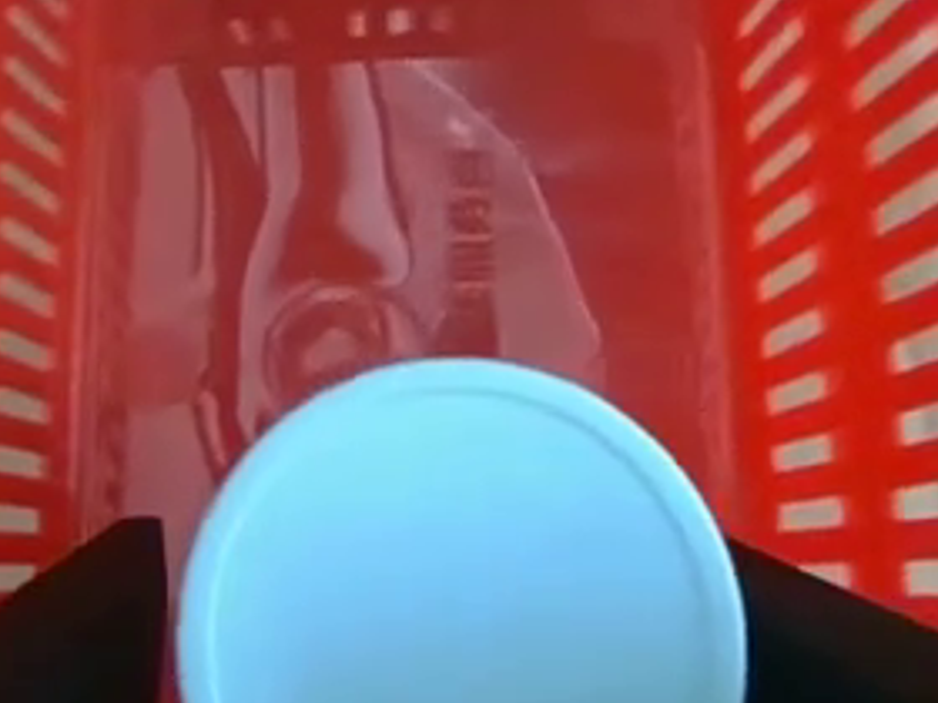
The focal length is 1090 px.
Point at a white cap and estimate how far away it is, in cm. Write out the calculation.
Pixel: (460, 644)
Opposite edges: (179, 647), (742, 647)
Size in the image = 742 − 179 = 563 px
True size ≈ 3.7 cm
Depth = focal length × true size / size in the image = 1090 × 3.7 / 563 = 7.2 cm
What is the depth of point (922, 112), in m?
0.103
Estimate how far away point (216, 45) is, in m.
0.153
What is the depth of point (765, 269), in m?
0.133
